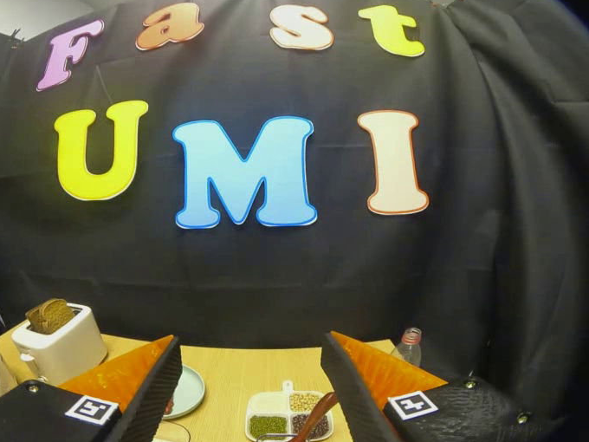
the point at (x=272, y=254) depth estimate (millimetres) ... 638
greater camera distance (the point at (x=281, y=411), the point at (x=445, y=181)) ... point at (x=445, y=181)
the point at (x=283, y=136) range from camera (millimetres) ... 633
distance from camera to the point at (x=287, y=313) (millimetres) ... 651
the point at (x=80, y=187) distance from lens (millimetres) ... 529
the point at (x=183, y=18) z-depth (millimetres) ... 569
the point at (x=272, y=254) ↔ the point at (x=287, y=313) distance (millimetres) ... 174
